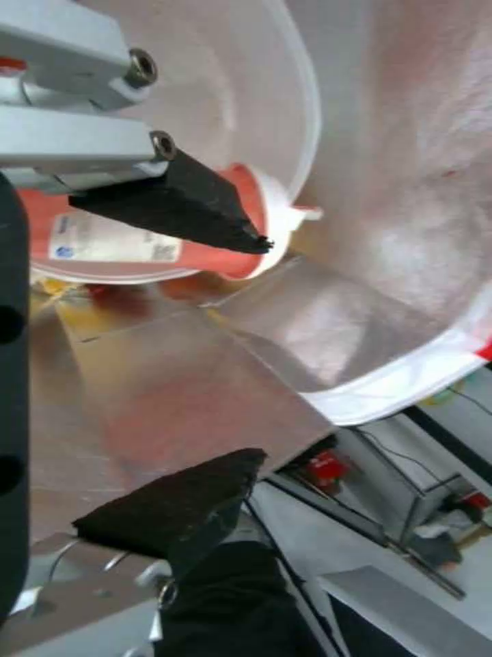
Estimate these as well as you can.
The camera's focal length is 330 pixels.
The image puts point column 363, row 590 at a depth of four feet.
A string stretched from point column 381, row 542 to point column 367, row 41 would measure eight feet.
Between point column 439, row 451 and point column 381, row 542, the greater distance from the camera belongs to point column 381, row 542.
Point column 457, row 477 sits five feet from the camera.
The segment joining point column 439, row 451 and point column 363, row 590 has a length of two feet.
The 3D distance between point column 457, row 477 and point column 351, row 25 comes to five feet.
